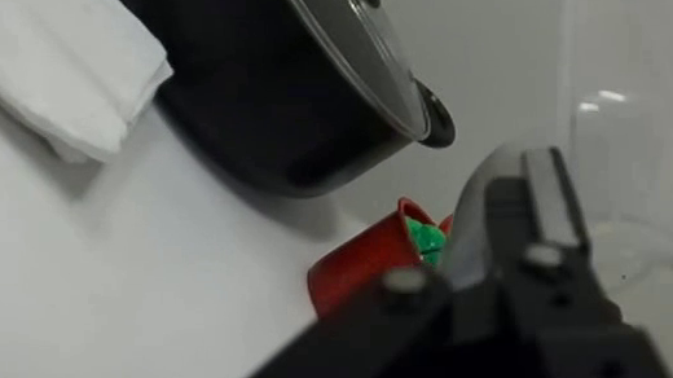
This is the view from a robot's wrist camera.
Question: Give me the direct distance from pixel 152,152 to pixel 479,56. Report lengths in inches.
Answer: 20.6 in

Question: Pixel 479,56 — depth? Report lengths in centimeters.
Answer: 97.4 cm

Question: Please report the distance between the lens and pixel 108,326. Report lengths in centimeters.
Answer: 40.5 cm

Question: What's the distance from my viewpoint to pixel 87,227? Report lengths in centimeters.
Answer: 43.4 cm

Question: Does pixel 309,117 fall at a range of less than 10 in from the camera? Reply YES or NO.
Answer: NO

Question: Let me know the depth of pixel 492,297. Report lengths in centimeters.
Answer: 12.8 cm

